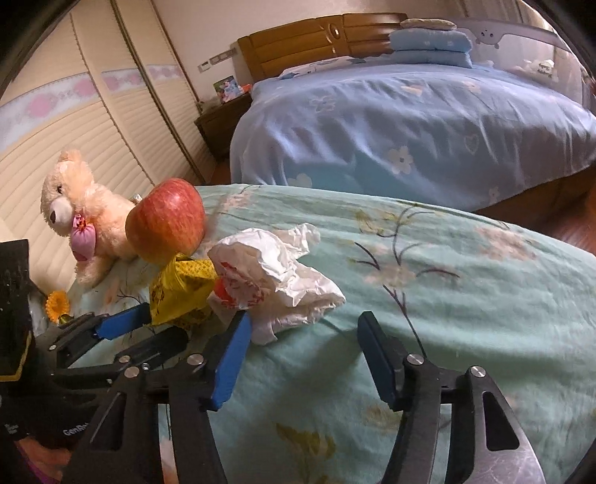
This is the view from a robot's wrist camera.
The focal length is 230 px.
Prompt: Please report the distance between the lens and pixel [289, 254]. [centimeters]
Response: Roughly 11.5 centimeters from the viewpoint.

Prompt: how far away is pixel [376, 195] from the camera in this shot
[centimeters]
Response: The depth is 27.2 centimeters.

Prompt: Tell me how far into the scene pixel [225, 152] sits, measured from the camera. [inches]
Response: It's 64.2 inches away.

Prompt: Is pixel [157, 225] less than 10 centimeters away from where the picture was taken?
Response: No

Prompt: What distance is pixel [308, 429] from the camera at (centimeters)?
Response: 8.7 centimeters or so.

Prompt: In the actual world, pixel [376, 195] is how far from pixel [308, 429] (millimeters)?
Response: The distance is about 260 millimeters.

